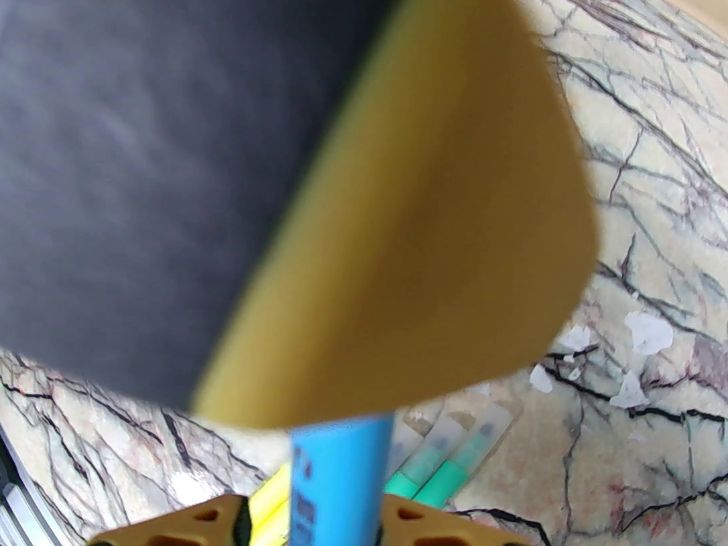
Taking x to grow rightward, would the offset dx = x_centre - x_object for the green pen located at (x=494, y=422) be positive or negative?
negative
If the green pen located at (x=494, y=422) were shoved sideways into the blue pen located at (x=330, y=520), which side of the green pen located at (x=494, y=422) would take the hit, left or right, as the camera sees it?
left
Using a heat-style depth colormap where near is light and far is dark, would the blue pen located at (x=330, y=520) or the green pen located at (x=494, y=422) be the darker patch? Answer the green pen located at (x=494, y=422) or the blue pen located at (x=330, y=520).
the green pen
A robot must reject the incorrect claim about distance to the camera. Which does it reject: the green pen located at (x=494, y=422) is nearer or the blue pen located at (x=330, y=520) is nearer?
the green pen is nearer
